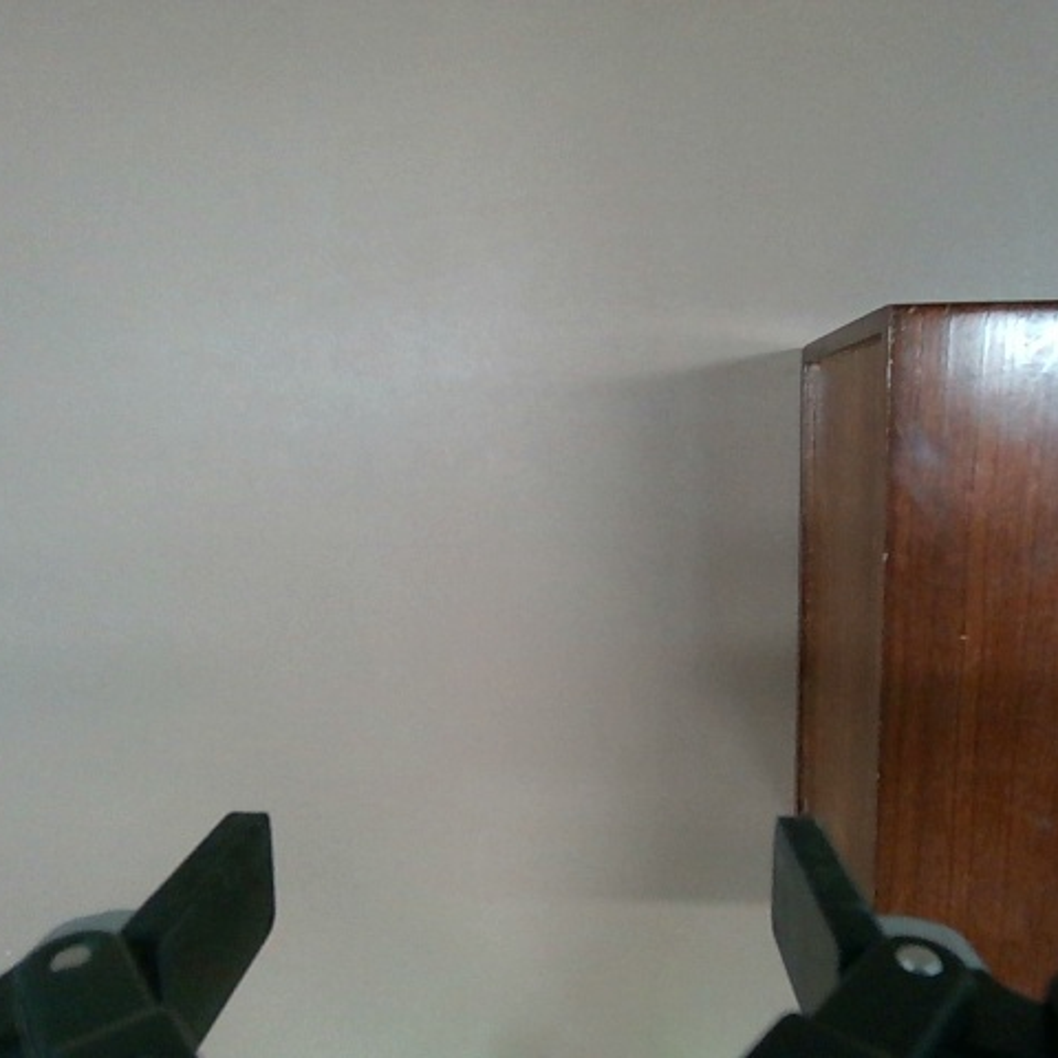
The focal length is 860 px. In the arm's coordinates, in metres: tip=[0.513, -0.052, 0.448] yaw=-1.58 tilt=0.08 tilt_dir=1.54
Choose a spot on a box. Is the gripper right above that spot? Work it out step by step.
Box: pixel (1052, 640)
Where the gripper would land: (613, 570)
Offset right in the image ≈ 0.209 m
Offset up in the image ≈ -0.007 m
Image right, in the arm's axes = (cos(yaw), sin(yaw)) = (cos(-1.58), sin(-1.58)) = (-0.009, -1.000)
Image up, in the arm's axes = (-sin(yaw), cos(yaw)) = (1.000, -0.009)
Move = offset right · image right + offset up · image up = 0.209 · (-0.009, -1.000) + (-0.007) · (1.000, -0.009) = (-0.009, -0.209) m
Goal = tip + move = (0.513, -0.052) + (-0.009, -0.209) = (0.504, -0.261) m
Length of the move = √((-0.009)² + (-0.209)²) = 0.209 m
Lined up (within 0.02 m)? 0.209 ≥ 0.02, so no
